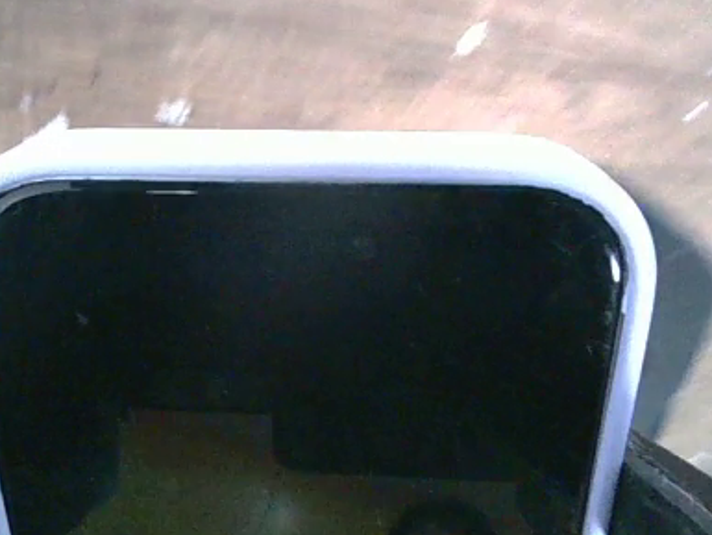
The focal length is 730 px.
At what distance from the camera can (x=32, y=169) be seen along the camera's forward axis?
67 mm

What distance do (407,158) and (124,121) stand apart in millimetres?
186

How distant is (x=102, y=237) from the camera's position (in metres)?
0.070

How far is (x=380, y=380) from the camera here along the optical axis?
0.262 feet

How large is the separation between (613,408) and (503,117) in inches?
8.58

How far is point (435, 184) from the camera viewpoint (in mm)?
71

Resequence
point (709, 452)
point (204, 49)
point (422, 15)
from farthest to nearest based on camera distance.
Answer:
point (709, 452)
point (422, 15)
point (204, 49)

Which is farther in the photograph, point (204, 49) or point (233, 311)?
point (204, 49)

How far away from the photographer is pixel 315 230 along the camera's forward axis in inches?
2.86

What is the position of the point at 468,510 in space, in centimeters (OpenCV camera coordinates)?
(1.2, 2.7, 8.6)

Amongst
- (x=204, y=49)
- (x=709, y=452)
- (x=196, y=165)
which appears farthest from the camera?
(x=709, y=452)

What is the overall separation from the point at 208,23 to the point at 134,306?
192 mm

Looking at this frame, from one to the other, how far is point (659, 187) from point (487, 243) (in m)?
0.265

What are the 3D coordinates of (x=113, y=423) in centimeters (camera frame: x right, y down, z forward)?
(-2.6, 1.7, 7.8)

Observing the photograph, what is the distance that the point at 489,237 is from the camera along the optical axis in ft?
0.241

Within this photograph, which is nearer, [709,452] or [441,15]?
[441,15]

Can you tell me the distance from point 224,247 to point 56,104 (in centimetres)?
18.2

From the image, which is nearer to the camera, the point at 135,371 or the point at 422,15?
the point at 135,371

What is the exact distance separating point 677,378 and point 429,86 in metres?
0.162

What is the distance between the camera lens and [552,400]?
3.18 inches

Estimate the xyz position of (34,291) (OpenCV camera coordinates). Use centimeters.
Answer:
(-3.3, 0.3, 7.2)

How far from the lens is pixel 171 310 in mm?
74

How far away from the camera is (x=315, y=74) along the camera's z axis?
0.256 m
